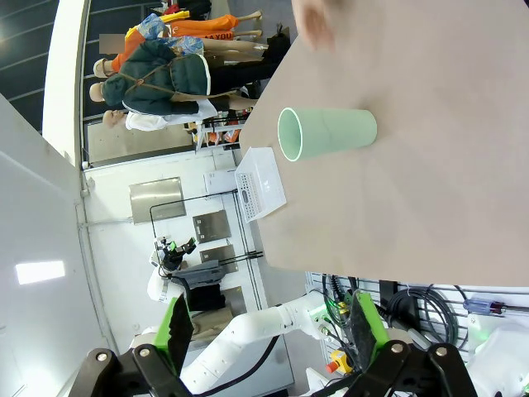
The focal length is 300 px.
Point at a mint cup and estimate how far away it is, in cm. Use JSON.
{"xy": [309, 132], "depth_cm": 43.4}
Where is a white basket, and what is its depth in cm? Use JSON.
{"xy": [269, 190], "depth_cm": 102.0}
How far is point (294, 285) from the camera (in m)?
3.275
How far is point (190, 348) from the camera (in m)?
3.642
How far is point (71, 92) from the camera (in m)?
3.455
